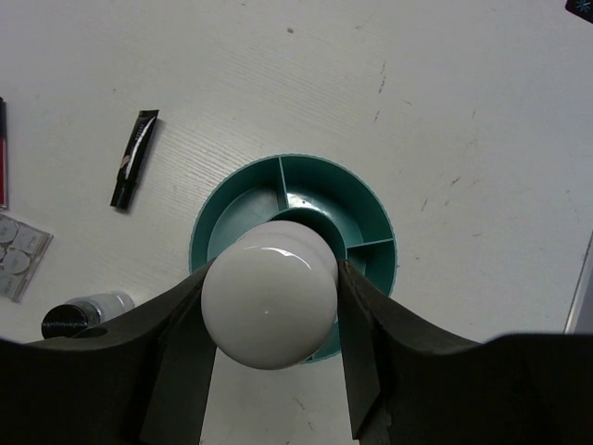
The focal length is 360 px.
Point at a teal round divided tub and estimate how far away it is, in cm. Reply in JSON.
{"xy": [308, 190], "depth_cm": 29.8}
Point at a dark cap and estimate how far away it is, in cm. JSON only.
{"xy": [67, 320], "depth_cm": 23.8}
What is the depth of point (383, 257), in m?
0.274
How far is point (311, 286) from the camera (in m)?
0.099
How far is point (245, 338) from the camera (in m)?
0.098
